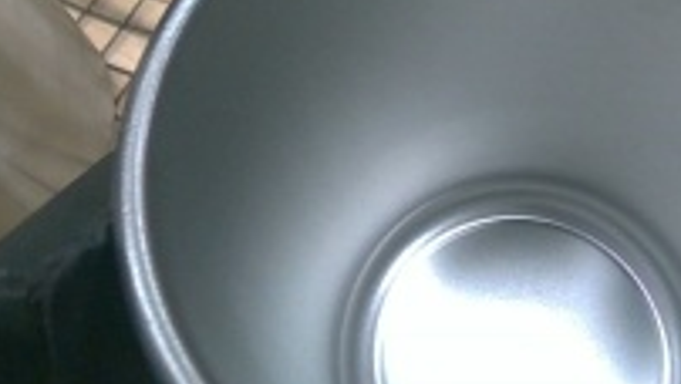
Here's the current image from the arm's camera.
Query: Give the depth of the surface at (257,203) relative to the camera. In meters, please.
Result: 0.090 m
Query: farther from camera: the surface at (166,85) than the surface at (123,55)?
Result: No
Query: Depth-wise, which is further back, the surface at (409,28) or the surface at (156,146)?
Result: The surface at (409,28)
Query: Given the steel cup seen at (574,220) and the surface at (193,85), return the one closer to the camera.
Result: The surface at (193,85)
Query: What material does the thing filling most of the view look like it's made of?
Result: It looks like it's made of smooth, shiny metal.
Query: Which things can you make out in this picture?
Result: I can see the inside of a round silver-grey container, a dark object beside it, a beige surface and part of a dark grid.
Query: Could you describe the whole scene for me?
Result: The camera looks down into a round, silver-grey container that appears empty, with bright light reflecting off its bottom. A dark shape sits at the lower left, and a beige area and a grid of dark lines show in the upper left corner.
